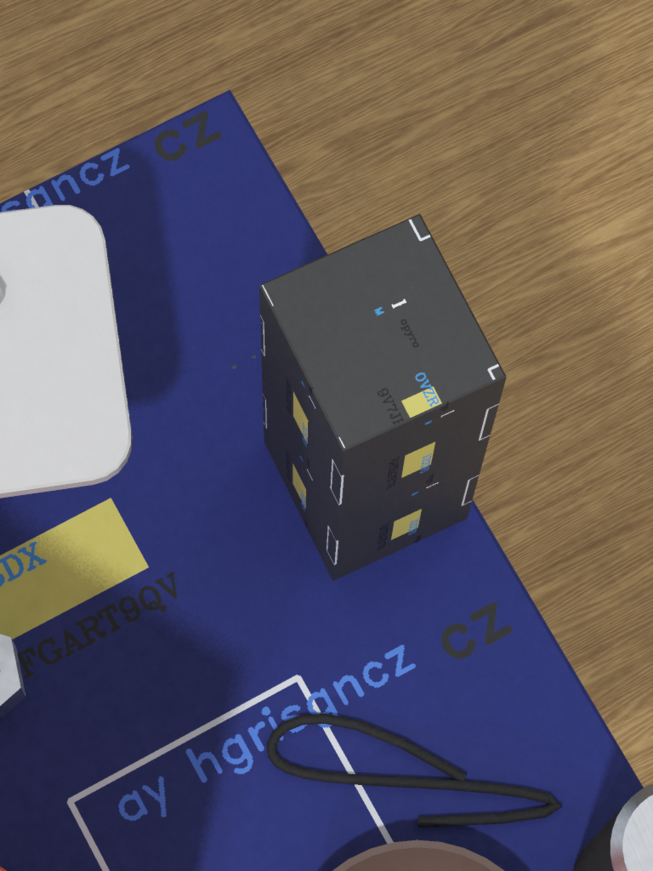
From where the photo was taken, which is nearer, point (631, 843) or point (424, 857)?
point (631, 843)

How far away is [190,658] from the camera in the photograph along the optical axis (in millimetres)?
1020

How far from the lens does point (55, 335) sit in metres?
0.921

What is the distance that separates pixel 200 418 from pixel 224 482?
32 mm

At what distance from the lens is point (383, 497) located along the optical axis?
3.061 feet

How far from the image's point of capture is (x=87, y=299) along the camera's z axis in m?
0.926

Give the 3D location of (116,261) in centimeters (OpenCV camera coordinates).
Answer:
(-9.6, -7.9, 107.4)

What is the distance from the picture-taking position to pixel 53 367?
3.009ft

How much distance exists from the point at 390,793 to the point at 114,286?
261 mm

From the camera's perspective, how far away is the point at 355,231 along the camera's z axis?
6.852 ft

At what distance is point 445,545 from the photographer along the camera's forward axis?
103.7cm

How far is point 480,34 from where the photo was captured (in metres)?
2.148

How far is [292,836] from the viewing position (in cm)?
99.8

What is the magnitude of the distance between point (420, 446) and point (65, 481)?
13.7 cm

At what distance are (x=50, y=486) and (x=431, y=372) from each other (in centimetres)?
15.9

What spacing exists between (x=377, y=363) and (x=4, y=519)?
0.828 feet

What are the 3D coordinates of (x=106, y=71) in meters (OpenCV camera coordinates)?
(-0.199, -0.330, 2.131)

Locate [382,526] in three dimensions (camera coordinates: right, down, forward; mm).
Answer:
(23, 38, 977)

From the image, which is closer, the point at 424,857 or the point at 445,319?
the point at 445,319

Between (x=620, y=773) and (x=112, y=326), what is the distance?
29.4cm
